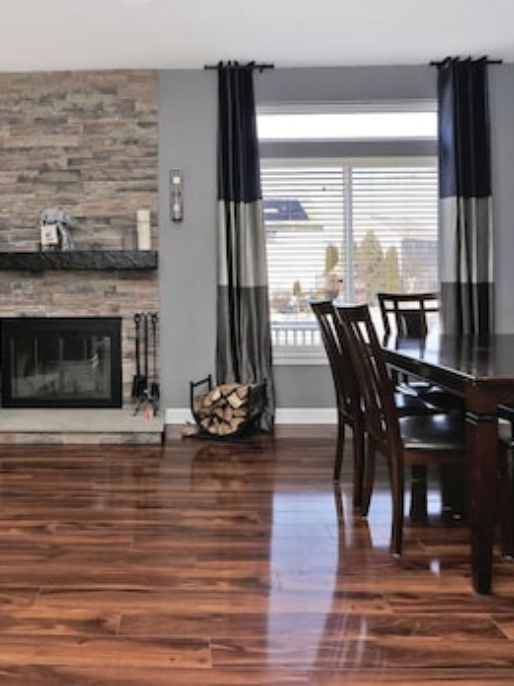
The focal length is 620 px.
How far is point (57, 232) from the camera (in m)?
4.871
